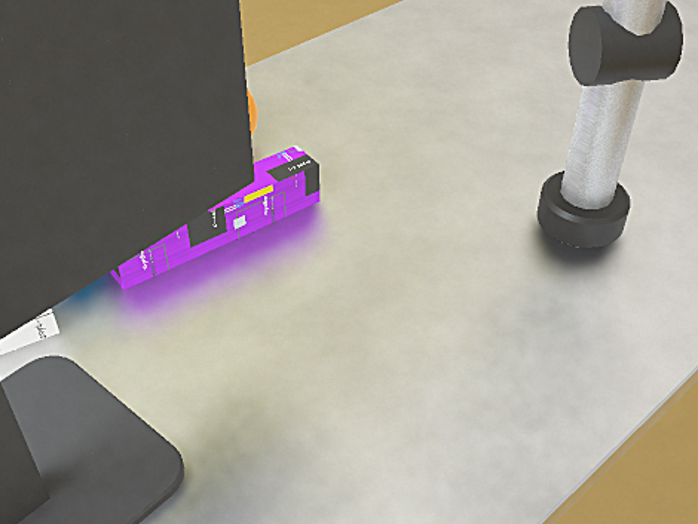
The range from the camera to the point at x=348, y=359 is 68.3 cm.
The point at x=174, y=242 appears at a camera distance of 74.3 cm.
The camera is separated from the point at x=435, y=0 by 114.2 cm.
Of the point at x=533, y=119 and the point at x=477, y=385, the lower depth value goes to the point at x=477, y=385.
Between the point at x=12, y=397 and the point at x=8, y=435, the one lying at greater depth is the point at x=12, y=397.
